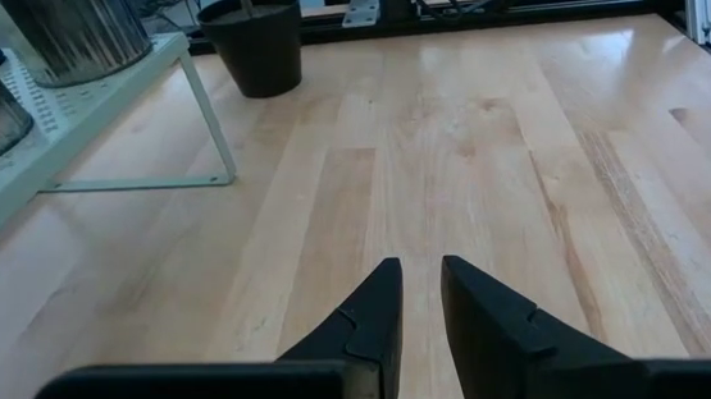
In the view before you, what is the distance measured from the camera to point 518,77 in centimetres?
47.1

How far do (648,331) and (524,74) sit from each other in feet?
1.095

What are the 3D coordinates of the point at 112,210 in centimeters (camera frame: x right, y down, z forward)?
(-22.6, 1.0, 39.7)

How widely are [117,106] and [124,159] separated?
0.232 metres

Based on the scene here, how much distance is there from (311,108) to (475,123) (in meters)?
0.190

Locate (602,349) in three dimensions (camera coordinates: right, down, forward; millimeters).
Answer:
(36, 22, 58)

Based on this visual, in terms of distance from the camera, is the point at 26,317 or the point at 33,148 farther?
the point at 26,317

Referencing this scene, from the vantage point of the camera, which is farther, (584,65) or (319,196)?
(584,65)

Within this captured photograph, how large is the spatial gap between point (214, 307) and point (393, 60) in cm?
39.9

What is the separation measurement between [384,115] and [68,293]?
32.4cm

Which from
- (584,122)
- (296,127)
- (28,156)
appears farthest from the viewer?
(296,127)

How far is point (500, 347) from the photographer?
0.065m

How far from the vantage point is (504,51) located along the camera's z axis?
1.725 feet

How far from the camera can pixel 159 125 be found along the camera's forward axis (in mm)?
510

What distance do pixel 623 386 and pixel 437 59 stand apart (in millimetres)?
547

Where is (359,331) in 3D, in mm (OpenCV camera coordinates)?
(1, 21, 66)

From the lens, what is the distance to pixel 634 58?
464 mm

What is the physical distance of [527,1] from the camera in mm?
597

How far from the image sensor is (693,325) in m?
0.226

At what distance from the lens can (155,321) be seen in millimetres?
291

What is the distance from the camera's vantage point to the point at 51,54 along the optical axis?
0.260 meters

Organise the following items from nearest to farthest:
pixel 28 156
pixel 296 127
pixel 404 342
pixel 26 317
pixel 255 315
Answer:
pixel 28 156 < pixel 404 342 < pixel 255 315 < pixel 26 317 < pixel 296 127

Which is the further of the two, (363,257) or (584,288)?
(363,257)
